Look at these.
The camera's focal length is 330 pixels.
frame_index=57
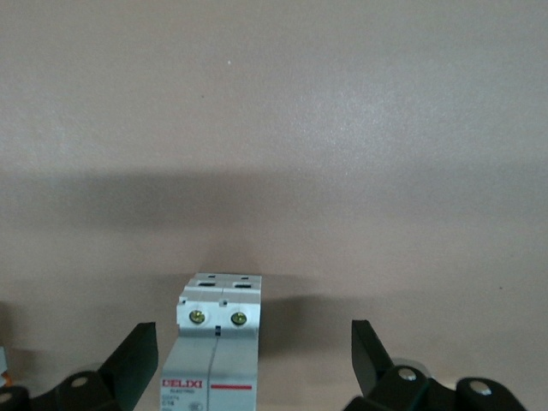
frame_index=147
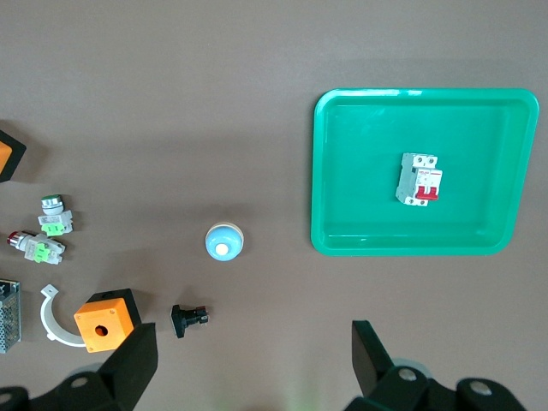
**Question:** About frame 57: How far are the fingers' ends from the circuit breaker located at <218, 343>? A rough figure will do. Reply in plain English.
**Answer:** The straight-line distance between the gripper tips and the circuit breaker located at <218, 343> is 3 centimeters.

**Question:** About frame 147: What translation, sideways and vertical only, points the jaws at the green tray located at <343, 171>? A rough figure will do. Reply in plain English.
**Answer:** Lining up the fingers on the green tray located at <343, 171> means moving them 12 centimeters to the right and 7 centimeters up.

